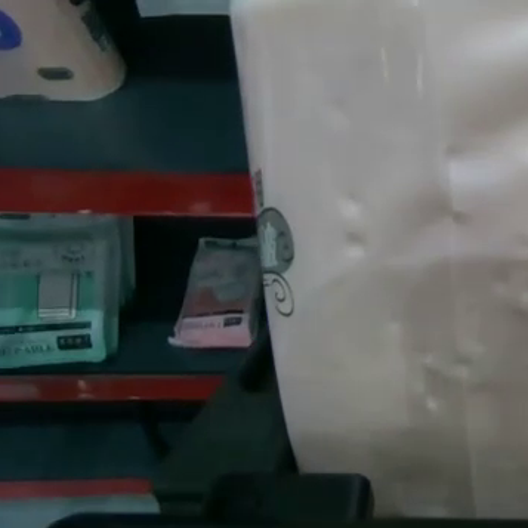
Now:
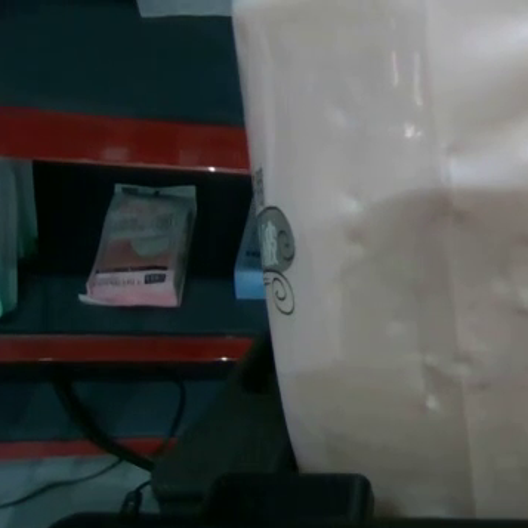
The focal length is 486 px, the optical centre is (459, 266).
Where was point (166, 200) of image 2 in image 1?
[242, 250]
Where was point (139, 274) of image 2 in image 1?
[219, 318]
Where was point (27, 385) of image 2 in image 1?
[121, 425]
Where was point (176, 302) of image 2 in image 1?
[251, 343]
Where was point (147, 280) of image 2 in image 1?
[225, 323]
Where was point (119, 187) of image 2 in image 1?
[202, 240]
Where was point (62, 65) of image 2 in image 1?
[164, 135]
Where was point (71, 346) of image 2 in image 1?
[160, 386]
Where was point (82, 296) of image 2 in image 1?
[170, 339]
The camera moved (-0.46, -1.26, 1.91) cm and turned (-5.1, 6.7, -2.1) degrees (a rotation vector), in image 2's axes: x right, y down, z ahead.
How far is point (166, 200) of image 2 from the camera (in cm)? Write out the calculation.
Same point in image 1: (242, 250)
Lens distortion: small
Without the rotation = (242, 250) rotated by (5.1, -6.7, 2.1) degrees = (169, 194)
Parallax in y = 194 - 200 = -6 px, too small to triangulate
Estimated depth ~ 78.1 cm
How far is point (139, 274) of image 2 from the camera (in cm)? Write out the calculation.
Same point in image 1: (219, 318)
Lens distortion: small
Without the rotation = (219, 318) rotated by (5.1, -6.7, 2.1) degrees = (144, 266)
Parallax in y = 266 - 274 = -8 px, too small to triangulate
Estimated depth ~ 70.7 cm
